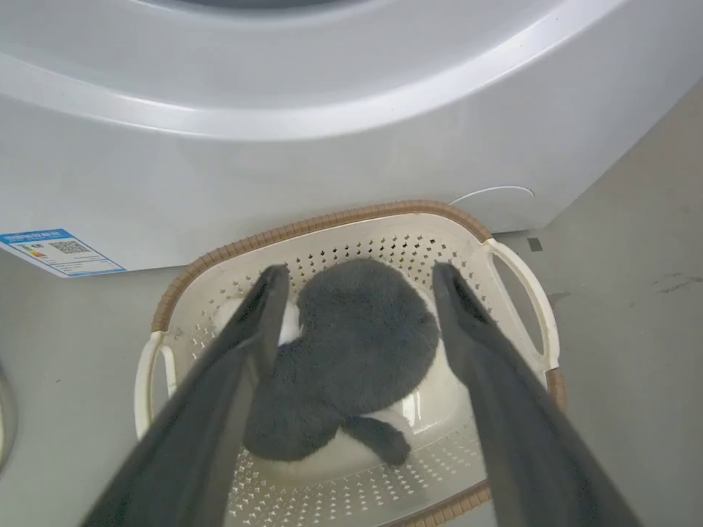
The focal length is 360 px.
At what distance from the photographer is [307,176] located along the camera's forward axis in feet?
0.978

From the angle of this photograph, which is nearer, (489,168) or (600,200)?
(489,168)

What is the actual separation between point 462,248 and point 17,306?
543 millimetres

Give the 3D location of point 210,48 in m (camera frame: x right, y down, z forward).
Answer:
(-0.085, -0.129, 0.211)

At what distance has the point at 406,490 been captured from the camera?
29.9 centimetres

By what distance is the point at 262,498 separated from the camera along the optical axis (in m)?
0.307

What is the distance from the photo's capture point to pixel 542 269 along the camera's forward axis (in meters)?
0.474

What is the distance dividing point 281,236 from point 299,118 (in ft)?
0.363

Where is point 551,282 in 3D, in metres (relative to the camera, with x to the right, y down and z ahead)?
(0.267, 0.026, 0.467)

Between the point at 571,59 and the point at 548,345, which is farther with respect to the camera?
the point at 548,345

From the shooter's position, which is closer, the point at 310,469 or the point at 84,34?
the point at 84,34

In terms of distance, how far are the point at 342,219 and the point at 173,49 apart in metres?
0.179

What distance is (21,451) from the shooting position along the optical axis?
0.391 meters

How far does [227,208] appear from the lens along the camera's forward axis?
33.1cm

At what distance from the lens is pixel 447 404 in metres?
0.396

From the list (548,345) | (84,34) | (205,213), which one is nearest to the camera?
(84,34)

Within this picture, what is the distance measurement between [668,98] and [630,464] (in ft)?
1.260

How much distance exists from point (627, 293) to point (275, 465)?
0.489 meters

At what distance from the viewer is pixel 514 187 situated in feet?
1.150

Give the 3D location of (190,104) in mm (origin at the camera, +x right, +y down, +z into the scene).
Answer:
(-110, -108, 241)

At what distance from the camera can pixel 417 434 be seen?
1.270 ft

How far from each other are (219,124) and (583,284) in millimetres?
477

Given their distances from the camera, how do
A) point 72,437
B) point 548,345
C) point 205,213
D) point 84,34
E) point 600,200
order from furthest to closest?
point 600,200 → point 72,437 → point 205,213 → point 548,345 → point 84,34
